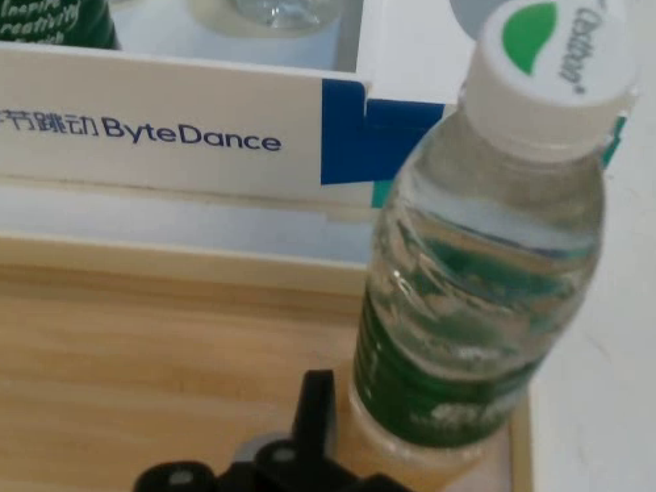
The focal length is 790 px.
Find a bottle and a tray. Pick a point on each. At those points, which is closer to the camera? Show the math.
Bottle: pixel (493, 280), depth ≈ 19.1 cm
Tray: pixel (99, 371), depth ≈ 31.5 cm
Depths: 19.1 < 31.5
Answer: bottle
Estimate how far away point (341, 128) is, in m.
0.32
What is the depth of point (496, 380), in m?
0.22
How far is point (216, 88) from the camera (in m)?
0.31
